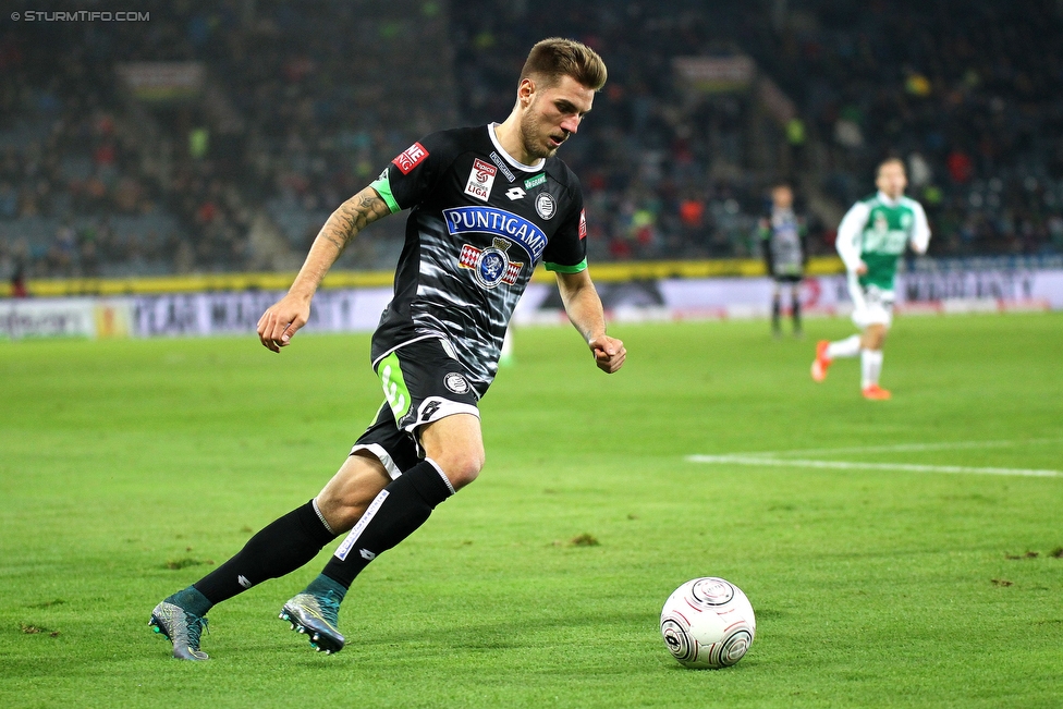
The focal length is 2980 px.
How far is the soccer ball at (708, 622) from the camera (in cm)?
910.2
